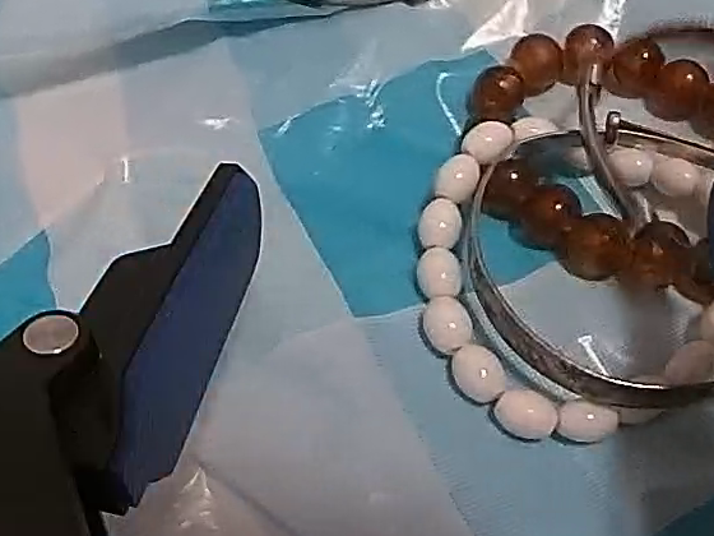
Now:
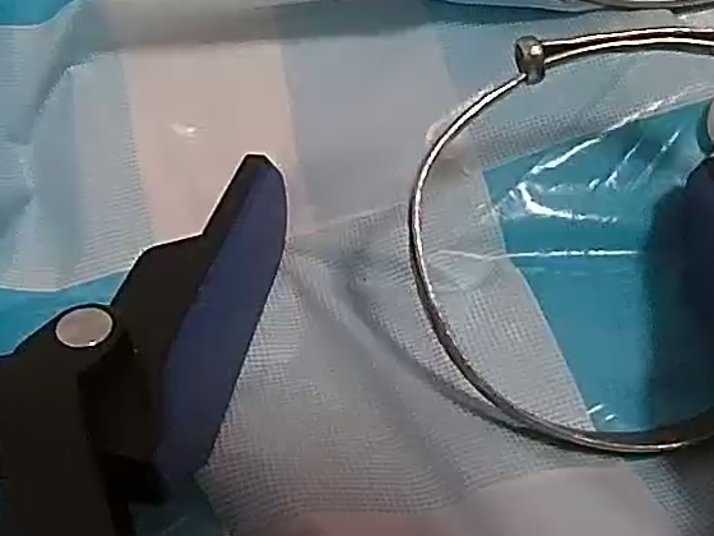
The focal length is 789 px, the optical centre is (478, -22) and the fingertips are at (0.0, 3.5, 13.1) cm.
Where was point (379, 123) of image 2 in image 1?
[192, 123]
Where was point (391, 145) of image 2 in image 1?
[197, 134]
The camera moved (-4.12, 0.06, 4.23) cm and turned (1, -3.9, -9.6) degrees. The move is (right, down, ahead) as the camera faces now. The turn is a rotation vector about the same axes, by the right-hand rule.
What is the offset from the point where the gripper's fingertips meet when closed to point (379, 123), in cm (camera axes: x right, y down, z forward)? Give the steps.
In image 1: (192, 123)
Lens distortion: too large to triangulate
Depth by eye ≈ 12.3 cm
Right of the camera = (x − centre x) × depth ÷ focal length = (379 − 478) × 12.3 ÷ 789 = -1.5 cm
Down from the camera = (y − centre y) × depth ÷ focal length = (123 − (-22)) × 12.3 ÷ 789 = 2.3 cm
Offset = (right, down, depth) − fingertips = (-1.5, 2.3, 12.3) − (0.0, 3.5, 13.1) = (-1.5, -1.2, -0.8) cm
Between the fingers? maybe
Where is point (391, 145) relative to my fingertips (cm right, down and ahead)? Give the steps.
In image 1: (197, 134)
Lens distortion: too large to triangulate
Depth by eye ≈ 12.1 cm
Right of the camera = (x − centre x) × depth ÷ focal length = (391 − 478) × 12.1 ÷ 789 = -1.3 cm
Down from the camera = (y − centre y) × depth ÷ focal length = (145 − (-22)) × 12.1 ÷ 789 = 2.6 cm
Offset = (right, down, depth) − fingertips = (-1.3, 2.6, 12.1) − (0.0, 3.5, 13.1) = (-1.3, -0.9, -1.0) cm
Between the fingers? maybe
